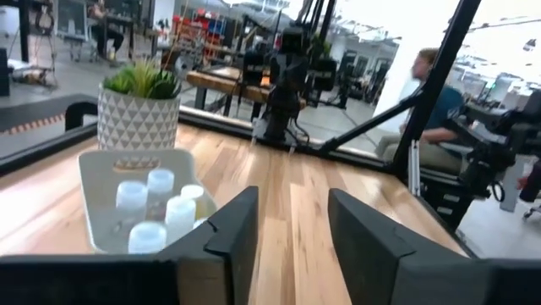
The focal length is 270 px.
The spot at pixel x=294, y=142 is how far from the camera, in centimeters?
75.4
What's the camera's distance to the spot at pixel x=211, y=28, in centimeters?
353.4
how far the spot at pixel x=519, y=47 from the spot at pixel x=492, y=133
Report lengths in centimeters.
373.3
